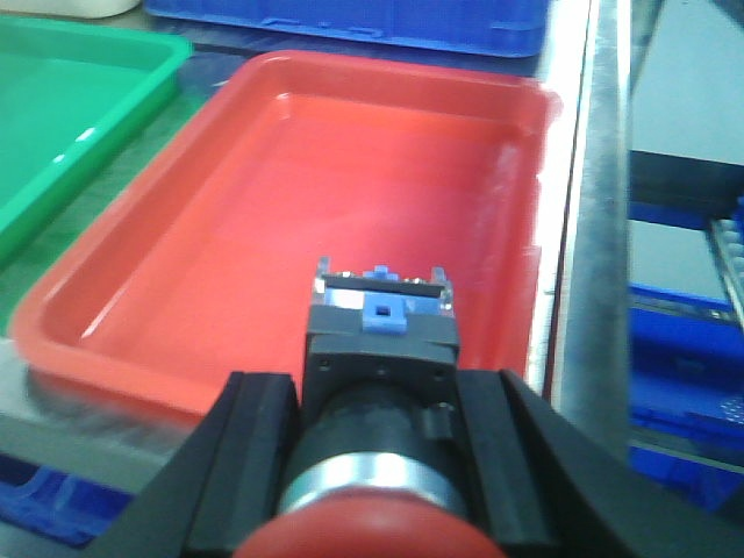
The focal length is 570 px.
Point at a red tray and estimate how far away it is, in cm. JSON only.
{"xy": [360, 162], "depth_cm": 44.2}
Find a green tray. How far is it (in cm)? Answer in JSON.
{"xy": [81, 86], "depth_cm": 52.8}
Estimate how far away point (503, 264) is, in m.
0.356
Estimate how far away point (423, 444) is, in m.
0.089
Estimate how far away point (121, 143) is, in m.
0.451
